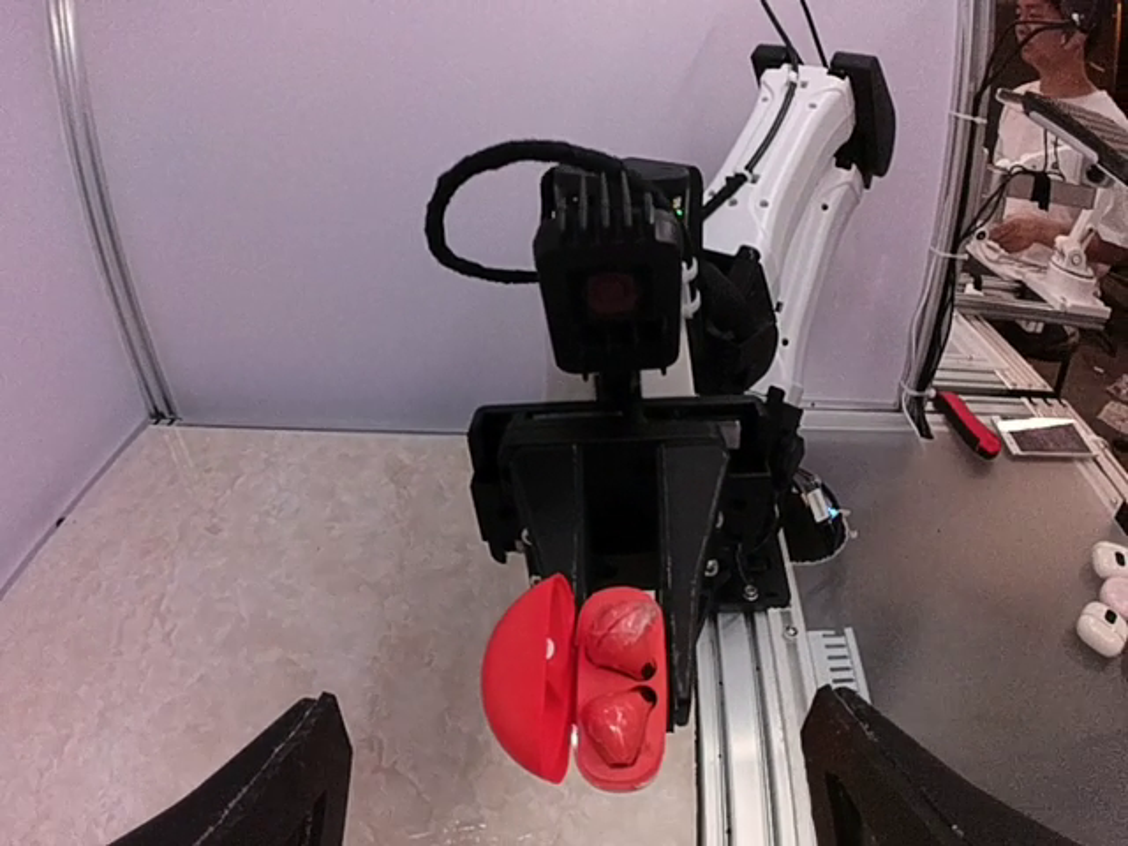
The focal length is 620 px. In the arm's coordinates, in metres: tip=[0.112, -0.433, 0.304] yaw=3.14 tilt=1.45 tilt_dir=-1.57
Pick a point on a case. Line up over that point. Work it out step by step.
Case: at (533, 684)
Spot straight below the gripper: below the image
Offset right in the image ≈ -0.008 m
Offset up in the image ≈ 0.018 m
Image right, in the arm's axes = (cos(yaw), sin(yaw)) = (cos(3.14), sin(3.14)) = (-1.000, 0.002)
Image up, in the arm's axes = (-sin(yaw), cos(yaw)) = (-0.002, -1.000)
Move = offset right × image right + offset up × image up = -0.008 × (-1.000, 0.002) + 0.018 × (-0.002, -1.000) = (0.008, -0.018) m
Goal = tip + move = (0.112, -0.433) + (0.008, -0.018) = (0.120, -0.451) m
Distance to move = √(0.008² + (-0.018)²) = 0.01970 m
Lined up before moving (within 0.02 m)? 0.01970 < 0.02, so yes
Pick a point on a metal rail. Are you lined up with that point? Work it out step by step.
Metal rail: at (762, 707)
Spot straight below the gripper: below the image
Offset right in the image ≈ 0.128 m
Offset up in the image ≈ 0.168 m
Image right, in the arm's axes = (cos(yaw), sin(yaw)) = (cos(3.14), sin(3.14)) = (-1.000, 0.002)
Image up, in the arm's axes = (-sin(yaw), cos(yaw)) = (-0.002, -1.000)
Move = offset right × image right + offset up × image up = 0.128 × (-1.000, 0.002) + 0.168 × (-0.002, -1.000) = (-0.128, -0.168) m
Goal = tip + move = (0.112, -0.433) + (-0.128, -0.168) = (-0.016, -0.601) m
Distance to move = √((-0.128)² + (-0.168)²) = 0.211 m
Lined up (within 0.02 m)? 0.211 ≥ 0.02, so no
